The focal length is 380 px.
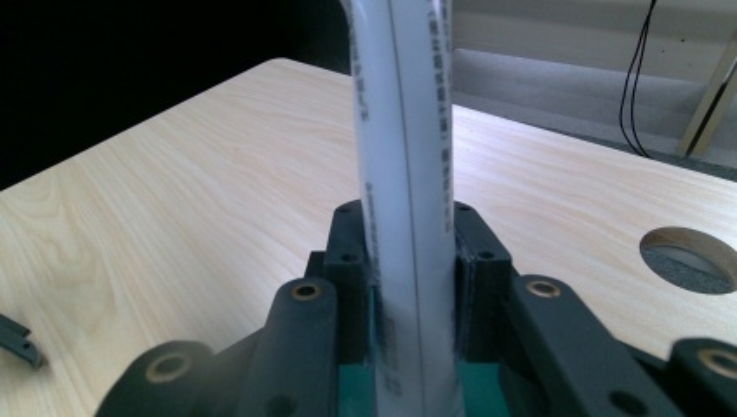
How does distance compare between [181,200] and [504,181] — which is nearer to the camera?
[504,181]

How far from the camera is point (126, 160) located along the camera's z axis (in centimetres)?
42.6

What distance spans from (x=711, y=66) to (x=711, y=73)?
19 millimetres

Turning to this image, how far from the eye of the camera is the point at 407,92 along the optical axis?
6.8 cm

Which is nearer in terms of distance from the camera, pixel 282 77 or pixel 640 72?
pixel 282 77

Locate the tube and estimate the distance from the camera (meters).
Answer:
(409,174), 0.072 meters

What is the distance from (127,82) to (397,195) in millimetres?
736

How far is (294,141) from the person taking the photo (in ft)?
1.292

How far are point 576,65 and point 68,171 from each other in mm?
1373

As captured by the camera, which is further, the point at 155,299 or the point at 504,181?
the point at 504,181

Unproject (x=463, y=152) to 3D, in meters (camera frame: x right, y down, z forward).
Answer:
(0.084, -0.049, 0.332)

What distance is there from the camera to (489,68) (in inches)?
60.98

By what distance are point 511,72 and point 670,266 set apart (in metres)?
1.394

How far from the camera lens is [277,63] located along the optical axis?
0.565 metres

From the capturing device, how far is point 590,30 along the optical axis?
3.732 ft

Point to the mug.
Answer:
(355,388)

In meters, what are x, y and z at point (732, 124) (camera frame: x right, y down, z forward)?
(1.006, -0.231, 1.038)

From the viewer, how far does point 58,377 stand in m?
0.232

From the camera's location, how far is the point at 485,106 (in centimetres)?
160.0
